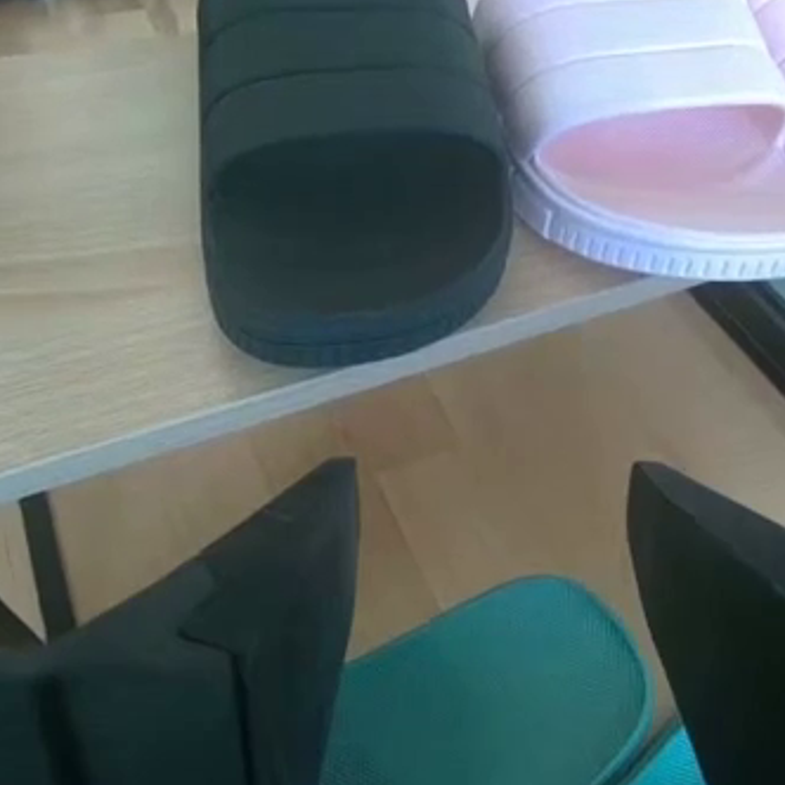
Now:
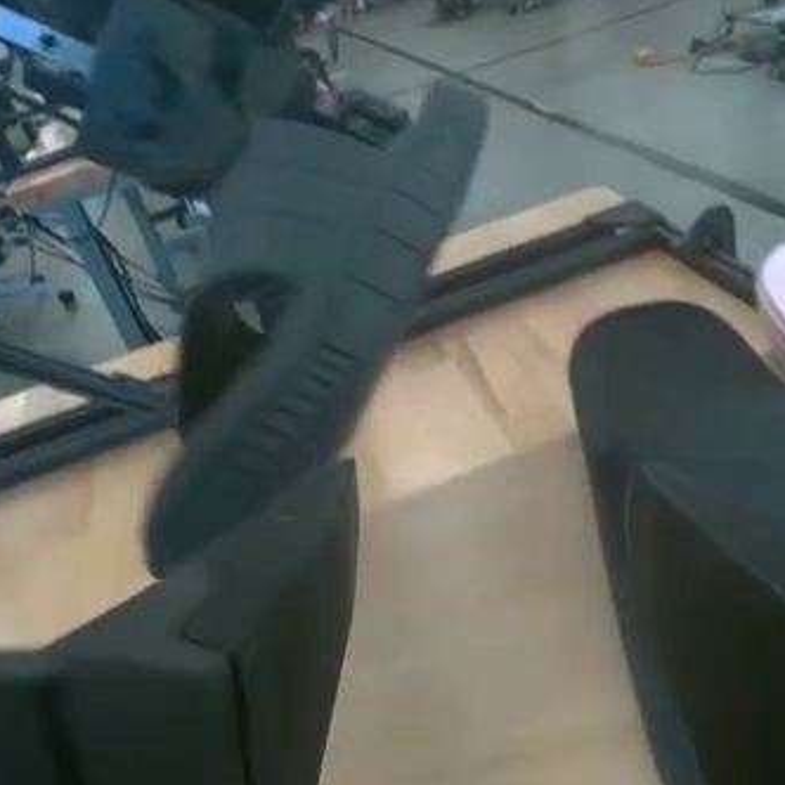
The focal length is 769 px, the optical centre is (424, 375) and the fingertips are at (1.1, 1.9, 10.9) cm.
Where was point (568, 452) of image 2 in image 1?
[200, 43]
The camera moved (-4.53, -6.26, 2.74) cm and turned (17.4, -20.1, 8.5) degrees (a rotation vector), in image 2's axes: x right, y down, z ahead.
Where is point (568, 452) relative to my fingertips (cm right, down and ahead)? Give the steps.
Same point in image 1: (200, 43)
Lens distortion: small
Corrected for the turn = (200, 43) rotated by (-17.4, 20.1, -8.5) degrees = (458, 317)
Parallax in y = 317 - 452 = -135 px
Pixels from centre = 317 - 375 = -58 px
Depth = (focal length · move down - pixels from centre · move ahead) / parallax = (769 · (-6.26) - (-58) · 2.74) / (-135) = (-4813.94 - (-158.92)) / (-135) = -4655.02 / (-135) = 34.5 cm
Right of the camera = (x - centre x) · depth / focal length = (568 - 424) · 34.5 / 769 = 6.5 cm
Down from the camera = (y - centre y) · depth / focal length = (452 - 375) · 34.5 / 769 = 3.5 cm
From the fingertips = (right, down, depth) - fingertips = (6.5, 3.5, 34.5) - (1.1, 1.9, 10.9) = (5.4, 1.6, 23.6) cm
If I closed now, would that point be between the fingertips? no
